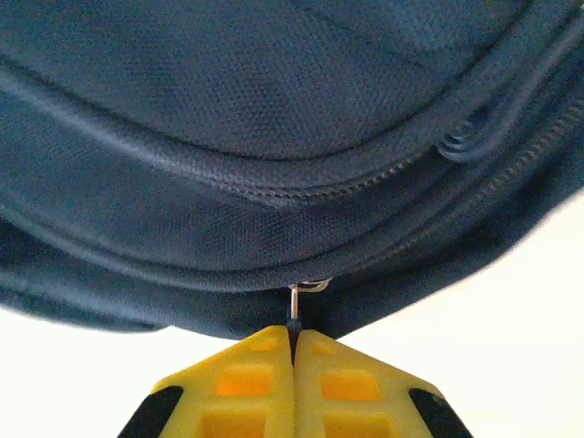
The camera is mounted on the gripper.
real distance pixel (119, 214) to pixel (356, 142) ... 2.6 inches
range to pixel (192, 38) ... 3.0 inches
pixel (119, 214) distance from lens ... 3.8 inches
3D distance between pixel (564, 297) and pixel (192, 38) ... 6.8 inches
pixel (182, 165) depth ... 3.1 inches
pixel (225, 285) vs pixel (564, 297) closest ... pixel (225, 285)
